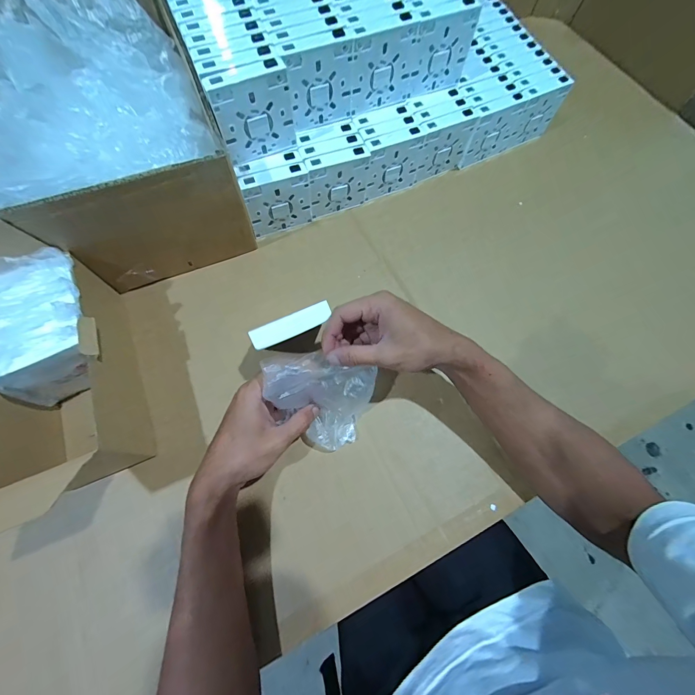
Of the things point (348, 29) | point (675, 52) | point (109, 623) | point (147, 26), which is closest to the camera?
point (109, 623)

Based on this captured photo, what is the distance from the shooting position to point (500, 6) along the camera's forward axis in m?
0.53

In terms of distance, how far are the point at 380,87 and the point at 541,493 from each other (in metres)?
0.52

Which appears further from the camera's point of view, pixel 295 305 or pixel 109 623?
pixel 295 305

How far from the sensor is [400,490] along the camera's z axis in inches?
13.97

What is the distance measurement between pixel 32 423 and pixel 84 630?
0.20m

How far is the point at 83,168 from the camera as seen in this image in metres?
0.31

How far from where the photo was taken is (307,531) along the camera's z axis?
1.112 feet

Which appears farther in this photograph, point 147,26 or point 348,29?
point 147,26

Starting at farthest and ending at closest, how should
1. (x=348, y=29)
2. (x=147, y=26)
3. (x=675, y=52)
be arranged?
(x=675, y=52) > (x=147, y=26) > (x=348, y=29)

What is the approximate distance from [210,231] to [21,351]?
22.1cm

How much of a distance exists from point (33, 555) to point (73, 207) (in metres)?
0.34

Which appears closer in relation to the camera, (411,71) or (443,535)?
(443,535)

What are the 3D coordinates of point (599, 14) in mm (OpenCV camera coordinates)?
(576, -761, 736)

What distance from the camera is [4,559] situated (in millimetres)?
316

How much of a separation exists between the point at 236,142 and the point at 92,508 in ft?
1.41

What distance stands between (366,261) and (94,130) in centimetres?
33.5

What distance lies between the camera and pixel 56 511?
0.33 m

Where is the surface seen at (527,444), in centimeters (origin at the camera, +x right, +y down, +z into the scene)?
(17.9, 9.6, 32.0)

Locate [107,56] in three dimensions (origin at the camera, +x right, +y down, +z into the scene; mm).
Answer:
(-275, -334, 370)

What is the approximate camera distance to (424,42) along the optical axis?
0.40 metres

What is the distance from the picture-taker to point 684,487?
1106 millimetres

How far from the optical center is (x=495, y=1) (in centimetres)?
53.8
